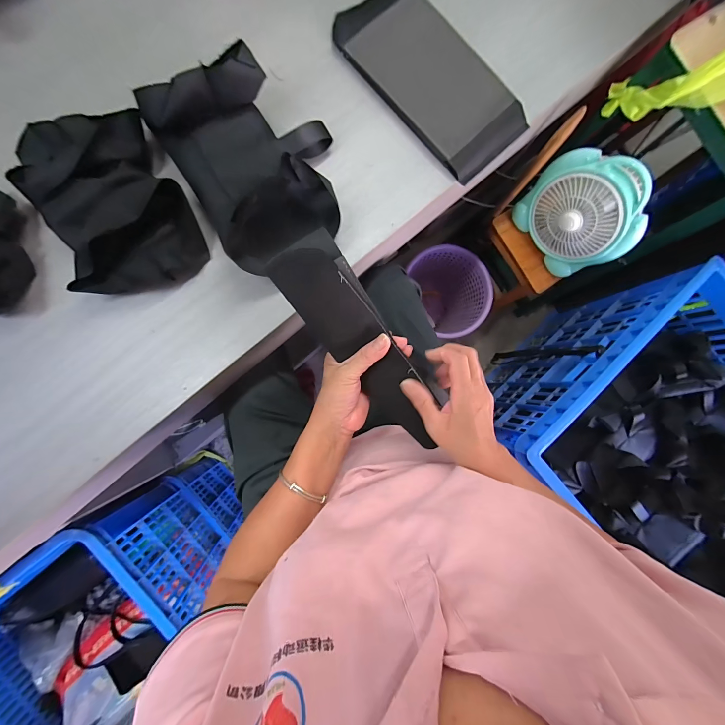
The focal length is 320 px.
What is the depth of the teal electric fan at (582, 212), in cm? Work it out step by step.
Edge pixels: (536, 247), (646, 166)
Actual size ≈ 30.2 cm
Apparent size = √((646 − 536)² + (247 − 166)²) = 137 px
Distance = focal length × actual size / apparent size = 320 × 30.2 / 137 = 70.5 cm
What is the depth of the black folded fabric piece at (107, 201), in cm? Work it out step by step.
Edge pixels: (58, 118), (153, 290)
Actual size ≈ 23.8 cm
Apparent size = √((153 − 58)² + (290 − 118)²) = 196 px
Distance = focal length × actual size / apparent size = 320 × 23.8 / 196 = 38.9 cm
